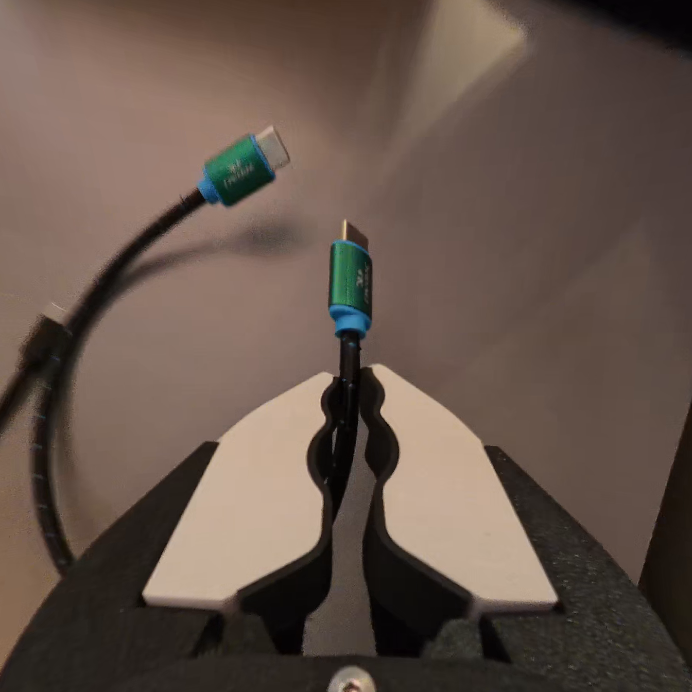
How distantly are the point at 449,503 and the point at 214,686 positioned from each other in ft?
0.159

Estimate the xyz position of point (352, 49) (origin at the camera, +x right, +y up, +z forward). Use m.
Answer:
(0.004, 0.151, 0.242)

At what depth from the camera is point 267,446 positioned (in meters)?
0.092

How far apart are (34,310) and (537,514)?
24.2cm

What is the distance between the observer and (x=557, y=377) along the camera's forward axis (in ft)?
0.672

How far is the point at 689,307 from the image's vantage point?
211 mm

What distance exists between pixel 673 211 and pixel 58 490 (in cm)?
33.9

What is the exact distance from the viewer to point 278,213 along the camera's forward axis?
0.735 feet

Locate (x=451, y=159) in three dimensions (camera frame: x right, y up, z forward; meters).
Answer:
(0.055, 0.093, 0.229)

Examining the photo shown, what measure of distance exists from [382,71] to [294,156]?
0.065m

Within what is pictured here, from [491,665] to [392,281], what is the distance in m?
0.184

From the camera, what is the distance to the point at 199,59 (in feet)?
0.792

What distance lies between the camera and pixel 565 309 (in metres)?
0.212

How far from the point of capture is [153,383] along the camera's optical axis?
207 mm

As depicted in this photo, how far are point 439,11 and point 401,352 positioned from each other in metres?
0.183

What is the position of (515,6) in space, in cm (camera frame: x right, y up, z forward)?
(9.1, 17.5, 24.6)

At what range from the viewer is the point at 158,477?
197mm

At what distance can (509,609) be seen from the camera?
57 mm
